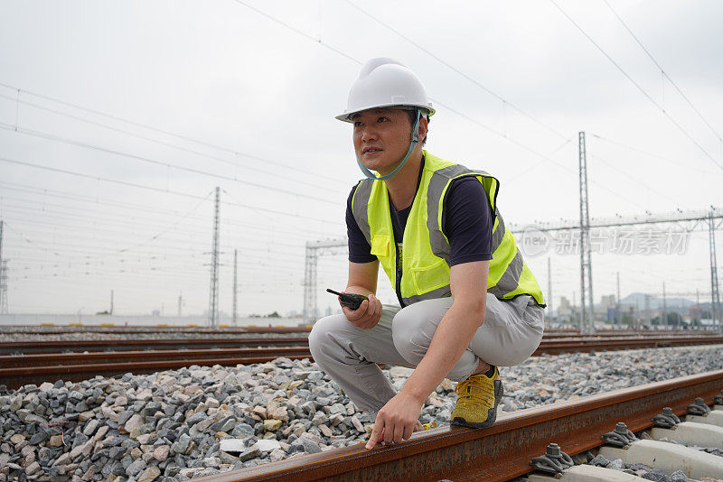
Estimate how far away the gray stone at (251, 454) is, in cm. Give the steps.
Edge pixels: (240, 460), (259, 449)
Physical span: about 11.7 cm
Span in pixels = sqrt((259 - 240)^2 + (460 - 449)^2) = 22 px
Focal length: about 540 px
Depth = focal length * physical span / span in pixels = 540 * 11.7 / 22 = 287.2 cm
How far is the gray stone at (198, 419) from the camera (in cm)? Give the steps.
Edge pixels: (186, 423), (205, 413)
Physical span: about 14.1 cm
Span in pixels = sqrt((205 - 186)^2 + (423 - 413)^2) = 21 px
Depth = focal length * physical span / span in pixels = 540 * 14.1 / 21 = 362.6 cm
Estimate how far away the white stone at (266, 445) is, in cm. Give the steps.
Edge pixels: (256, 445), (280, 445)
Physical span: about 13.3 cm
Span in pixels = 280 - 256 = 24 px
Depth = focal length * physical span / span in pixels = 540 * 13.3 / 24 = 299.2 cm
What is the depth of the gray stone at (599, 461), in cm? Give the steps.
Edge pixels: (589, 459), (610, 464)
Physical span: about 10.2 cm
Span in pixels = sqrt((610 - 589)^2 + (464 - 459)^2) = 22 px
Depth = focal length * physical span / span in pixels = 540 * 10.2 / 22 = 250.4 cm
